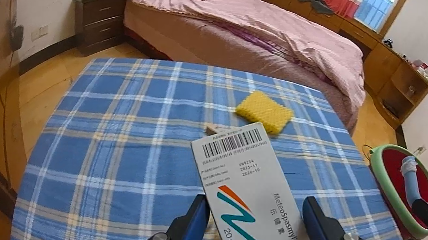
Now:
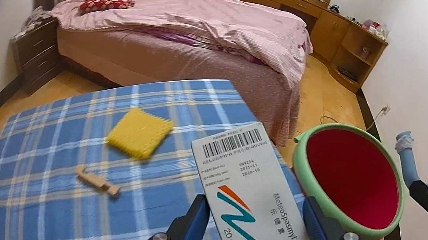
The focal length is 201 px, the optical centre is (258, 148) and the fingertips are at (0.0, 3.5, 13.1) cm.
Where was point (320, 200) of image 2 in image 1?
[392, 203]
